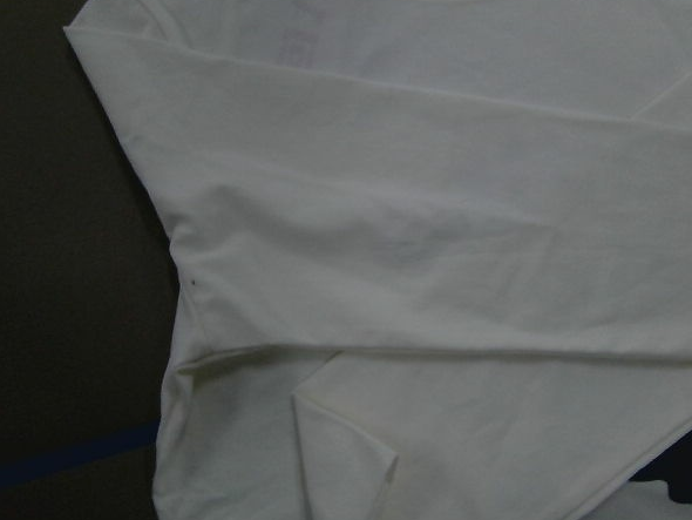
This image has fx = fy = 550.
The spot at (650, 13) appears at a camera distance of 32 cm.
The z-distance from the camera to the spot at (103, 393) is 26 cm.
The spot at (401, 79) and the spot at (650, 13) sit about 16 cm from each other.
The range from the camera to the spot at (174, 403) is 25 cm.
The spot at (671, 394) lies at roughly 27 cm from the camera.
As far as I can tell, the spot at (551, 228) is 28 cm from the camera.
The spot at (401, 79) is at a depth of 30 cm.
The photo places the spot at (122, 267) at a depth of 27 cm.
